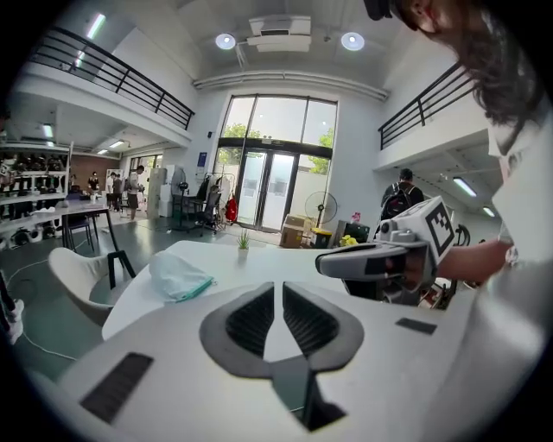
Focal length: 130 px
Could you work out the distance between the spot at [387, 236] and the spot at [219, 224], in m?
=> ~3.518 metres
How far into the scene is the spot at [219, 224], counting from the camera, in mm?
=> Roughly 3255 millimetres.
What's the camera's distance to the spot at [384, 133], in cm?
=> Somewhere near 254.1 centimetres.
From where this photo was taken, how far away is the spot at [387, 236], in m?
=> It's about 0.157 metres away.
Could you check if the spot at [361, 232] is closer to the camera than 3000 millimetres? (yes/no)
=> Yes
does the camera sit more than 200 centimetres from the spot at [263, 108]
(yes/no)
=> Yes
